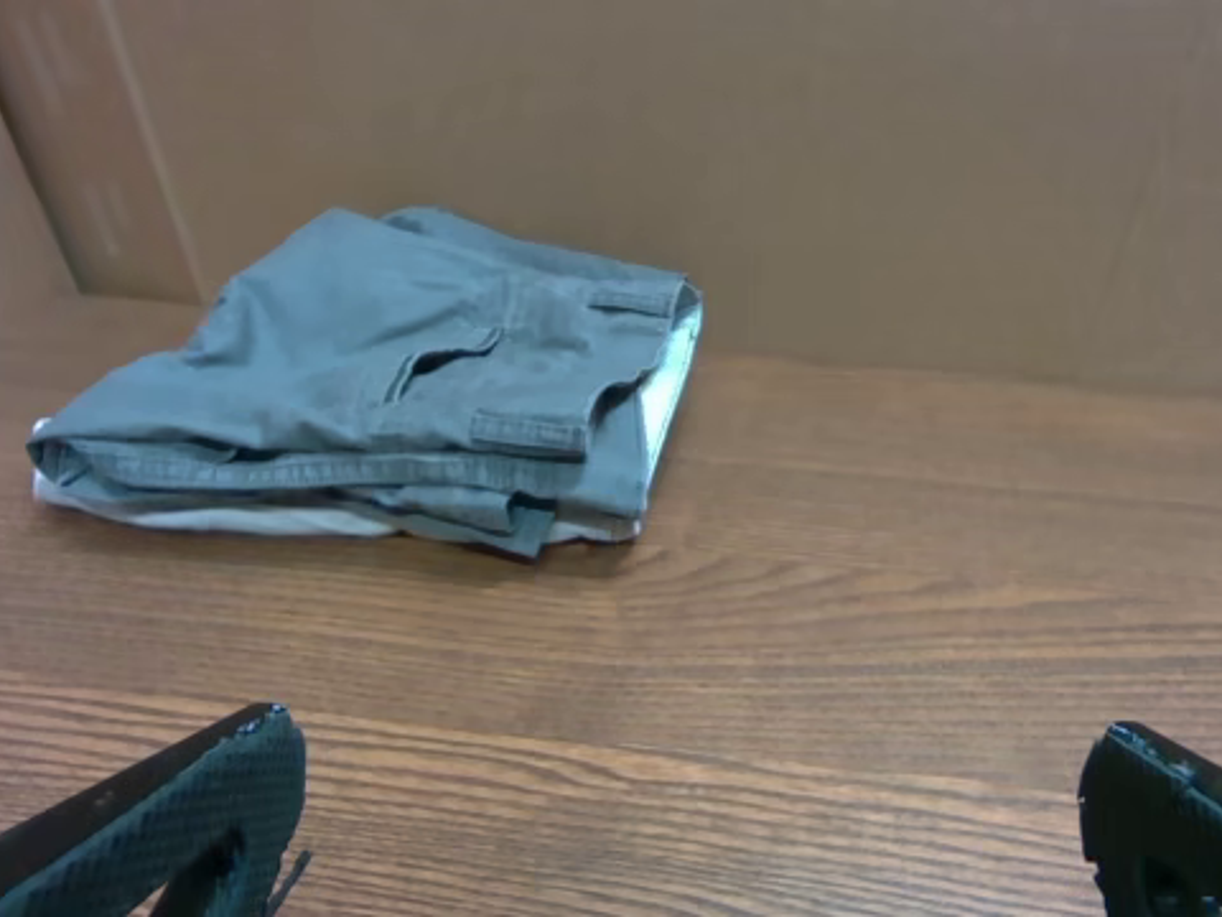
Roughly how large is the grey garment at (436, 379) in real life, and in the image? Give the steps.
Real size: about 27.3 cm
Edges: (140, 357), (681, 398)
Apparent size = sqrt((681 - 140)^2 + (398 - 357)^2) = 543 px
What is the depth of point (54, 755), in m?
0.28
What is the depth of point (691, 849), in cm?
26.5
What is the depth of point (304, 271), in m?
0.47
